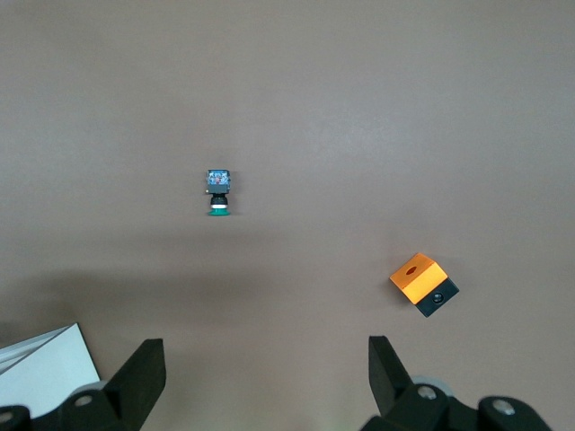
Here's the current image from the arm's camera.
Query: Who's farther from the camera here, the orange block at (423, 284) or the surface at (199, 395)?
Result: the surface at (199, 395)
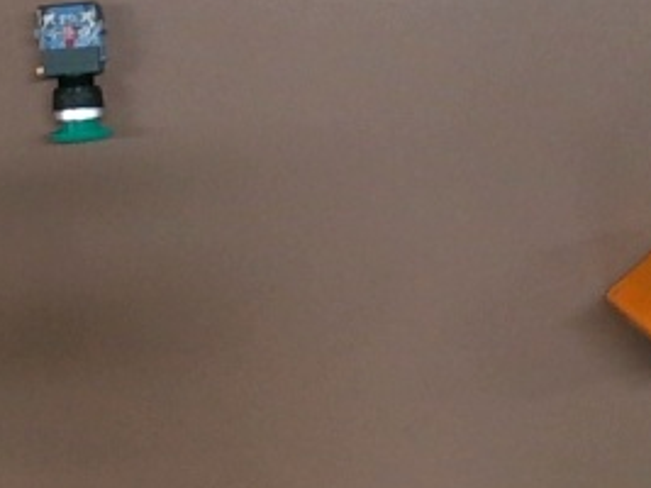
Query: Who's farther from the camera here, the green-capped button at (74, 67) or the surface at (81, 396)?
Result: the surface at (81, 396)
